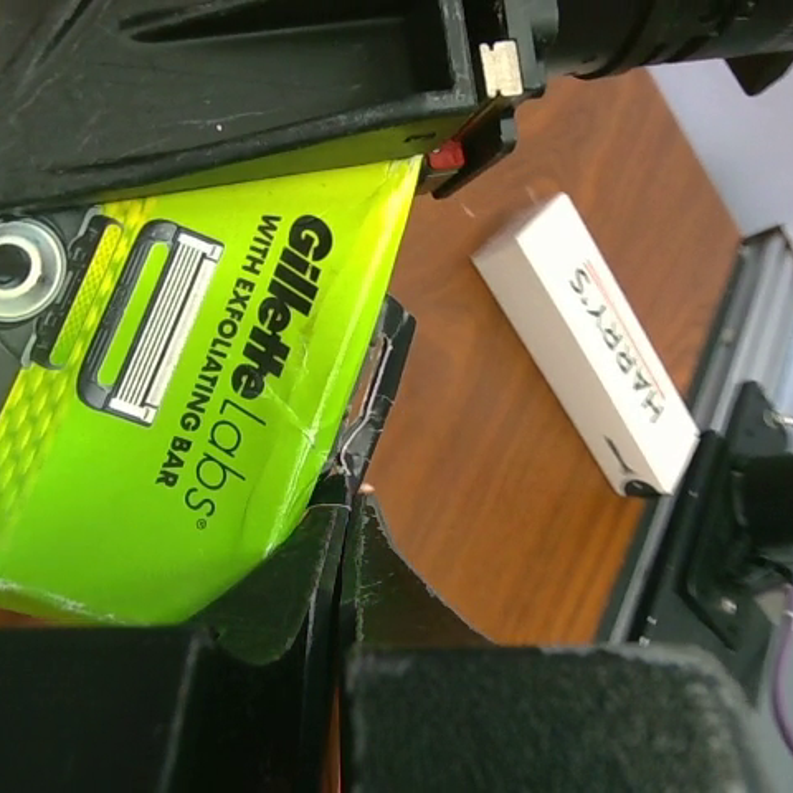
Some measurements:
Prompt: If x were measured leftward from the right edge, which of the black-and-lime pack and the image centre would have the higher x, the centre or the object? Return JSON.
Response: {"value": "the object"}

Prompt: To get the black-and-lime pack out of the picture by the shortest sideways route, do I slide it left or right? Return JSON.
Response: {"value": "left"}

